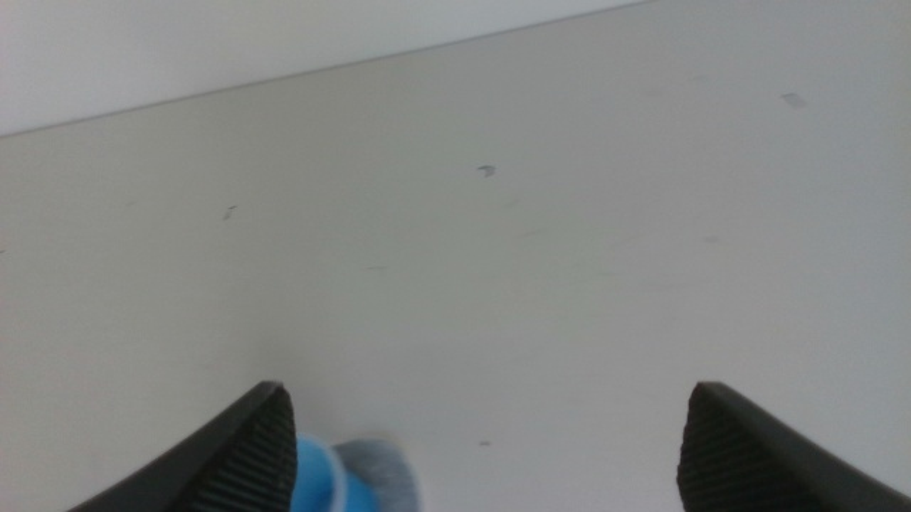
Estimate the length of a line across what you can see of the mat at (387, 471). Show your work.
Actual size ≈ 2.6 cm
Edges: (368, 484), (406, 460)
Size in the image = √((406 − 368)² + (484 − 460)²) = 45 px
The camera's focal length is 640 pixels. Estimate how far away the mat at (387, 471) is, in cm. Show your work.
Distance = focal length × actual size / size in the image = 640 × 2.6 / 45 = 37.0 cm
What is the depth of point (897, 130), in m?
0.395
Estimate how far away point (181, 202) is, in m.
0.570
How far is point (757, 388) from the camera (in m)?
0.350
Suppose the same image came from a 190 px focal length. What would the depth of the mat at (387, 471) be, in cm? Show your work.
Distance = focal length × actual size / size in the image = 190 × 2.6 / 45 = 11.0 cm
